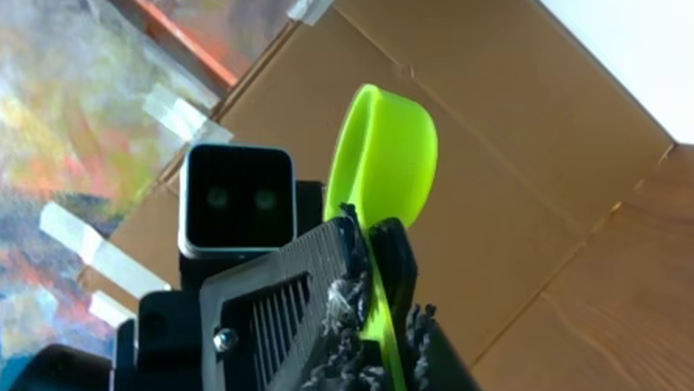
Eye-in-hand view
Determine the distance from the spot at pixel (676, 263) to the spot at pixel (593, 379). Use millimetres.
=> Roughly 189 mm in a straight line.
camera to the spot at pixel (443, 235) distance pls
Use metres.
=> 0.837 m, roughly.
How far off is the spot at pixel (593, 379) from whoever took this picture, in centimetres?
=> The camera is 63.7 cm from the spot at pixel (593, 379).
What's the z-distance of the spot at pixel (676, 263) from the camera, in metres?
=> 0.649 m from the camera.
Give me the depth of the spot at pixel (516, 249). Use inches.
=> About 33.2 in.
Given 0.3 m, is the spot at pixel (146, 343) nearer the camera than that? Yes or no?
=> yes
